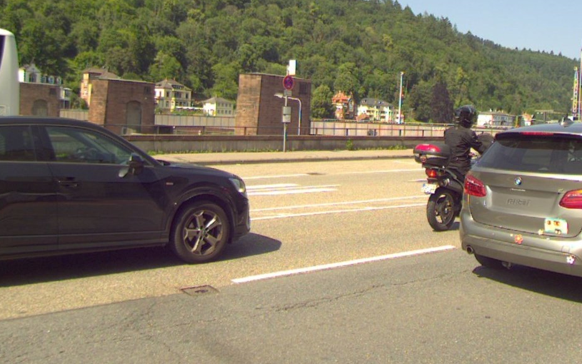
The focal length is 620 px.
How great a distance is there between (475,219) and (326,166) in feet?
49.4

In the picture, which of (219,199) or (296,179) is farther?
(296,179)

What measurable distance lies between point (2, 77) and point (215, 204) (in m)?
9.29

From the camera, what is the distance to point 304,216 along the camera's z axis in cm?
970

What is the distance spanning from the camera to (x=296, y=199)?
1170cm

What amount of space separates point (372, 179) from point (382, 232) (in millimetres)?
7875

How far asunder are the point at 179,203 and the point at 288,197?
18.4ft

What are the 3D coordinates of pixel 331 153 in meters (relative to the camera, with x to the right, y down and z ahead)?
(1.64, -1.12, 24.88)

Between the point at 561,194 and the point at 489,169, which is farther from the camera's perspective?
the point at 489,169

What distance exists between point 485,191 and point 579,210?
90 centimetres

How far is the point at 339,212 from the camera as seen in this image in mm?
10193

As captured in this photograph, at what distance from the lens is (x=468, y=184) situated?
20.3 ft

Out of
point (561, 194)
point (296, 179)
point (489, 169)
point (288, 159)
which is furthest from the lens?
point (288, 159)

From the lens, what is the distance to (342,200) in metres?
11.5

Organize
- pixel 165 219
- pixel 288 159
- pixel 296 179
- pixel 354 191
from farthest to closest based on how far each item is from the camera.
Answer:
pixel 288 159
pixel 296 179
pixel 354 191
pixel 165 219

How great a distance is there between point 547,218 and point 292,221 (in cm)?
450

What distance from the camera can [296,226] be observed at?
8874 millimetres

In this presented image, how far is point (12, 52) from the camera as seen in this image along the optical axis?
45.8ft

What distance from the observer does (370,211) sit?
10.5m

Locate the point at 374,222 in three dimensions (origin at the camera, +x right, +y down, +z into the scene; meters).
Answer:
(1.23, 0.57, 9.10)

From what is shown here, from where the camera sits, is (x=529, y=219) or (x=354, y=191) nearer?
(x=529, y=219)

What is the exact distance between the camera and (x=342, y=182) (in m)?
15.6

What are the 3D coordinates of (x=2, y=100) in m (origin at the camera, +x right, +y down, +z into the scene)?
(-6.52, -1.79, 13.90)
